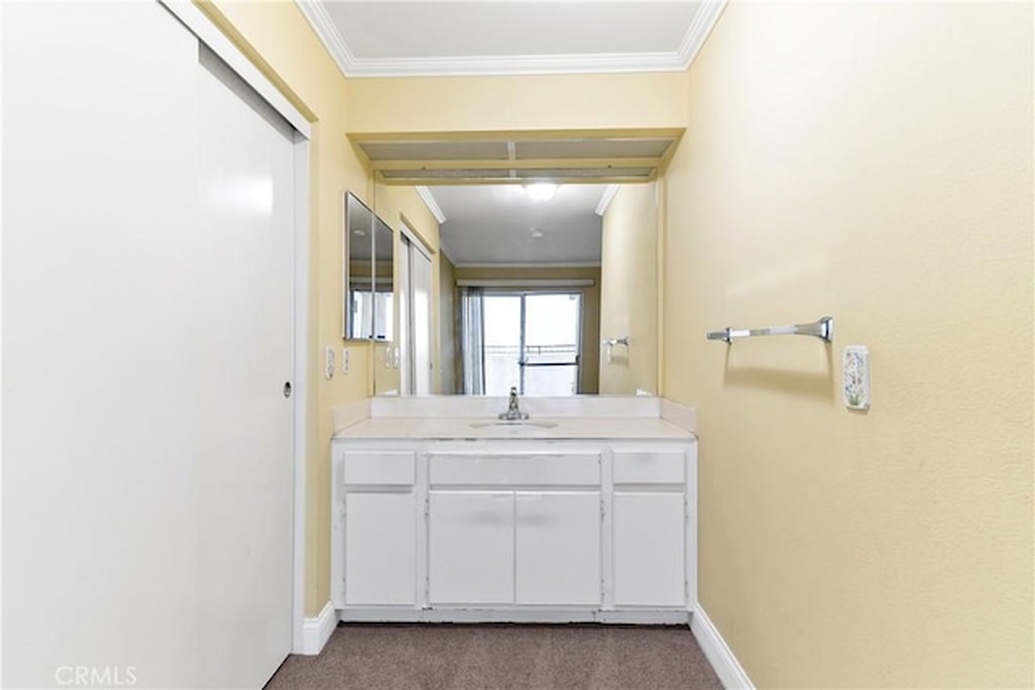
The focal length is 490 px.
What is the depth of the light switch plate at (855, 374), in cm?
101.2
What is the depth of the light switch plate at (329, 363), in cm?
196.7
